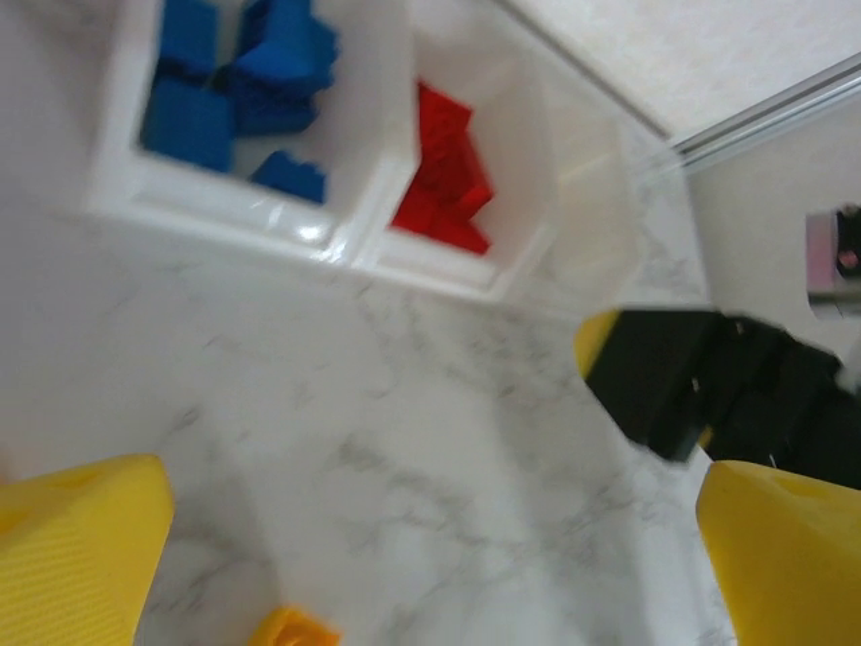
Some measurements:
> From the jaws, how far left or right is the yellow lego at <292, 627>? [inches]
left 2.4
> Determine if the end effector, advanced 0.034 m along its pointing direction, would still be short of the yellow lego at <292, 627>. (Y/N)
Y.
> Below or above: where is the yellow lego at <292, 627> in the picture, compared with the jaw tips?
Below.
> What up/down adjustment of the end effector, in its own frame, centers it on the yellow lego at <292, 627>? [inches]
down 6.1
